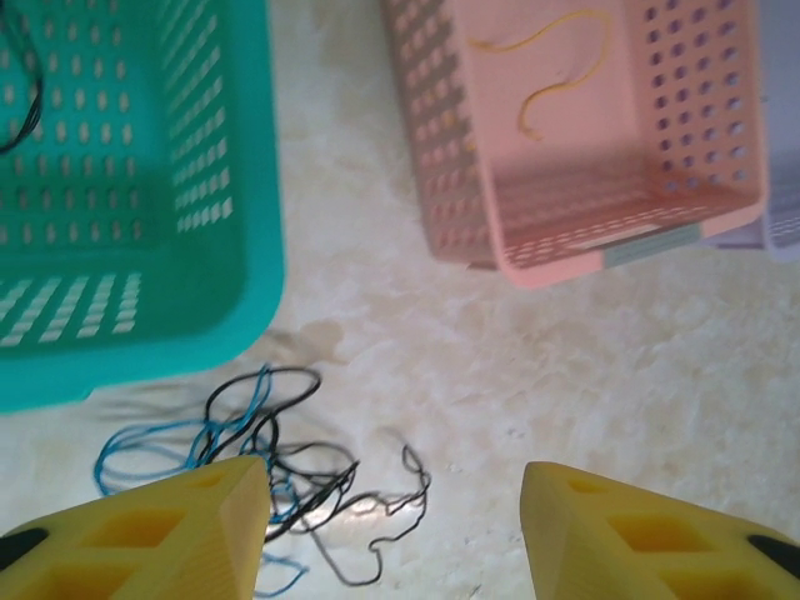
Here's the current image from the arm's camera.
- Are the jaws located left of the teal basket at (143, 244) in this frame?
- no
- Getting the pink basket at (643, 163) to the teal basket at (143, 244) means moving it which way on screen, right or left?
- left
- To reach the teal basket at (143, 244), which is stationary, would the pink basket at (643, 163) move closer to the camera or farther from the camera?
- closer
